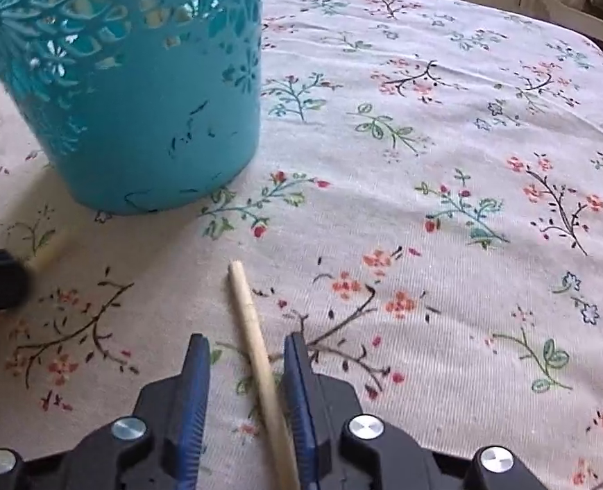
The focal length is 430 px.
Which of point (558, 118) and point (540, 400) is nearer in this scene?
point (540, 400)

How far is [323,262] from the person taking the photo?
15.3 cm

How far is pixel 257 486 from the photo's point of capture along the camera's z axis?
0.340 ft

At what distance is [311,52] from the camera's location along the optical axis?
0.248 m

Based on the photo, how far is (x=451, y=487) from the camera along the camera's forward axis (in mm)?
70

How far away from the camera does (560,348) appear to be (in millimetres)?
128

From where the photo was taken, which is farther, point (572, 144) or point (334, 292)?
point (572, 144)

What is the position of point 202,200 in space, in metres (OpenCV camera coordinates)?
(-0.041, -0.018, 0.172)

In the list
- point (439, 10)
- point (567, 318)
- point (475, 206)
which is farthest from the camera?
point (439, 10)

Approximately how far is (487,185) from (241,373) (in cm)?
13.1

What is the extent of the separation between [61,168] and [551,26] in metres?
0.387

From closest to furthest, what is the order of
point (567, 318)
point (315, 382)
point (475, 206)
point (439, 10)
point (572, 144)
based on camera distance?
point (315, 382) → point (567, 318) → point (475, 206) → point (572, 144) → point (439, 10)

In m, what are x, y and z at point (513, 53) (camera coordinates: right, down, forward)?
(0.155, -0.134, 0.255)

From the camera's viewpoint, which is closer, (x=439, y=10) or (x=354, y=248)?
(x=354, y=248)

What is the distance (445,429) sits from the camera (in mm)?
112

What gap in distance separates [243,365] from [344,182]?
3.44 inches

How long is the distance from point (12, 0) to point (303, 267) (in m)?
0.129

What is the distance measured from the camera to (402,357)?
129mm

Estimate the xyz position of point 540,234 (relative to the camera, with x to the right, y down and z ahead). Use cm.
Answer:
(10.1, -0.4, 15.9)

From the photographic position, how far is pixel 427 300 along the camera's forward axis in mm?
141

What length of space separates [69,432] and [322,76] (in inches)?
8.39

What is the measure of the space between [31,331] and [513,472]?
0.504 ft

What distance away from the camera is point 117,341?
131 millimetres
